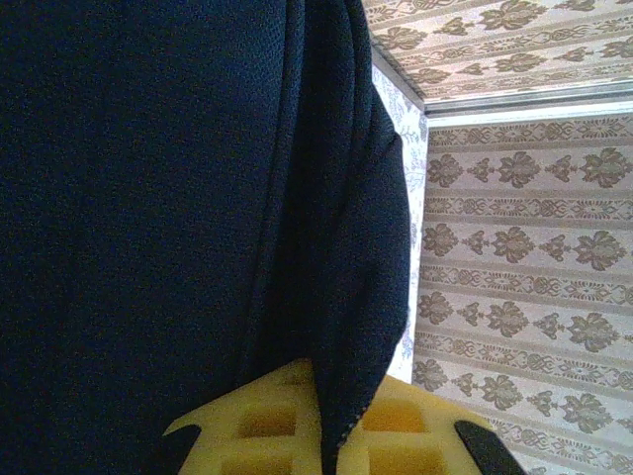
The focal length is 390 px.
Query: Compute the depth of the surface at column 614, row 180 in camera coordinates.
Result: 642 mm or so.
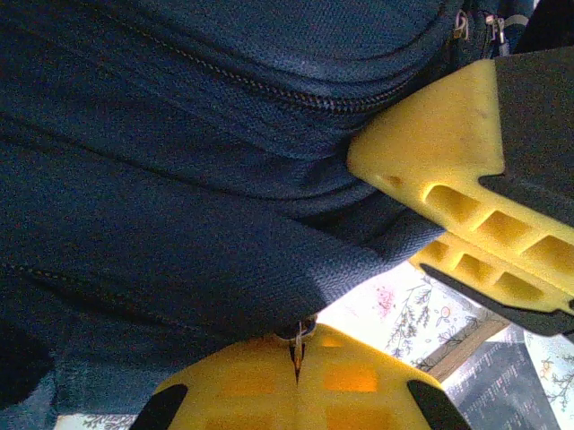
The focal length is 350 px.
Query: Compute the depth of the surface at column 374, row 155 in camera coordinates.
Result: 87 mm or so.
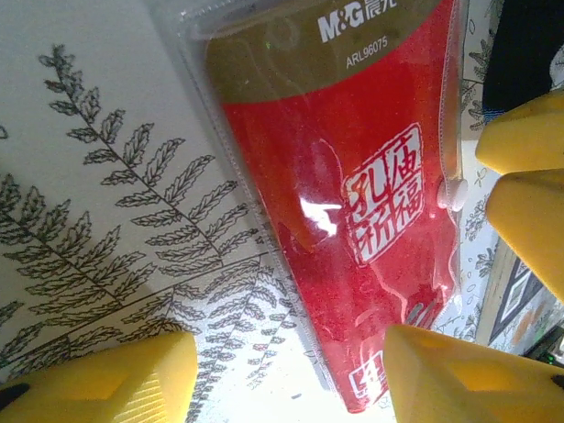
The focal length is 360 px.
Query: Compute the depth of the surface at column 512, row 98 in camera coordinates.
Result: 145 mm or so.
